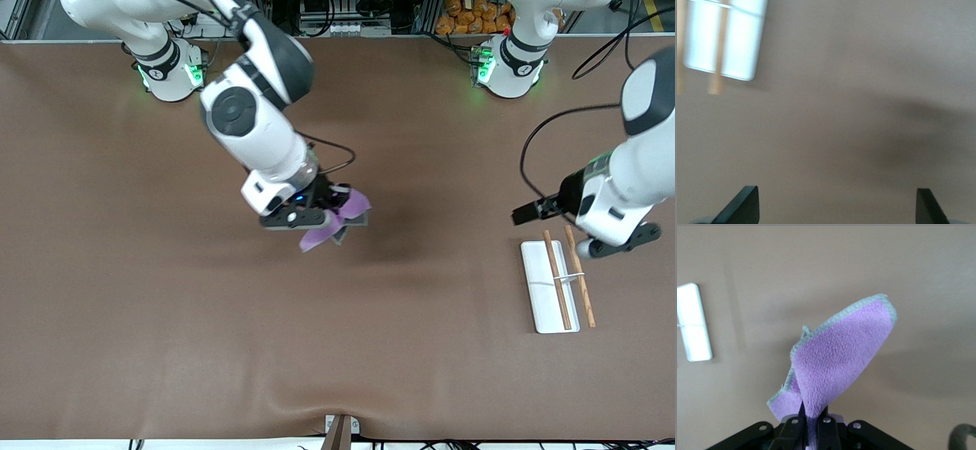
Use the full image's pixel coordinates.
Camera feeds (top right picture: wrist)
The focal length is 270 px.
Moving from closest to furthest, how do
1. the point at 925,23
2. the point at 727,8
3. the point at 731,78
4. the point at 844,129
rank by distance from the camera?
the point at 727,8
the point at 925,23
the point at 731,78
the point at 844,129

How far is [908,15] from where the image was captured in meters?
0.445

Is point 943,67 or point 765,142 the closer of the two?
point 943,67

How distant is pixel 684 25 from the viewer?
339mm

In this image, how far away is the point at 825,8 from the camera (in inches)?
17.40

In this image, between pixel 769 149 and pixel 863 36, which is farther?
pixel 769 149

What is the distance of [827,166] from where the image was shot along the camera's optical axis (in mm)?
547

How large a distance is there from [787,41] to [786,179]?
27.4 cm

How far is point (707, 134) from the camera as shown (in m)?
0.520

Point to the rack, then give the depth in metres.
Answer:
[728, 10], 0.351 metres

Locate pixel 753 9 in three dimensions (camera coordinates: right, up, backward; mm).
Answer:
(-116, 163, -433)

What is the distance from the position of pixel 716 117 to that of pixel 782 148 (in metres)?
0.132

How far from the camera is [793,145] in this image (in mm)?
530

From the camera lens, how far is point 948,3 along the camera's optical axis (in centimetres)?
43.7

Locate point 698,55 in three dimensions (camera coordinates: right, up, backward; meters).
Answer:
(-0.211, 0.093, -0.463)

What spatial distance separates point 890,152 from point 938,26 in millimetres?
259

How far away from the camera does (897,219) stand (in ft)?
1.962

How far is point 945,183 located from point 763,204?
0.394 meters
